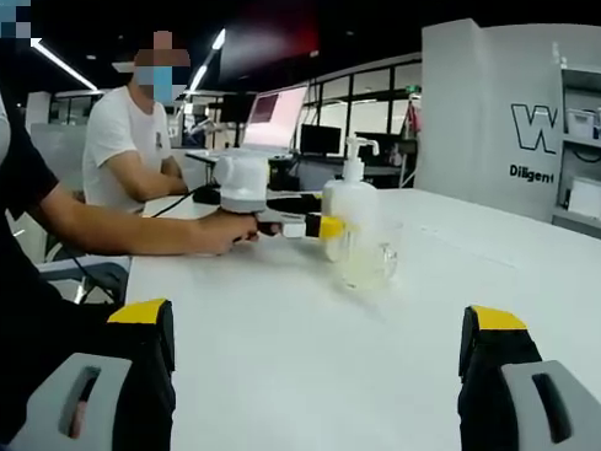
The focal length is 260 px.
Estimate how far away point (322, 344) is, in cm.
19.8
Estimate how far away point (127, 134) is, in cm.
61.8
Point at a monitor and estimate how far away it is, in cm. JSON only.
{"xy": [275, 111], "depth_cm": 86.8}
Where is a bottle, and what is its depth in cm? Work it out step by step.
Pixel: (349, 202)
Edges: (322, 198), (377, 198)
Span in the image = 377 - 322 = 55 px
Real span ≈ 8.5 cm
Distance from the camera = focal length × real span / span in the image = 260 × 8.5 / 55 = 40.2 cm
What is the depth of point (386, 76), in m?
3.661
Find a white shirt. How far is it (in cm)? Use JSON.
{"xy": [119, 128], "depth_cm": 59.0}
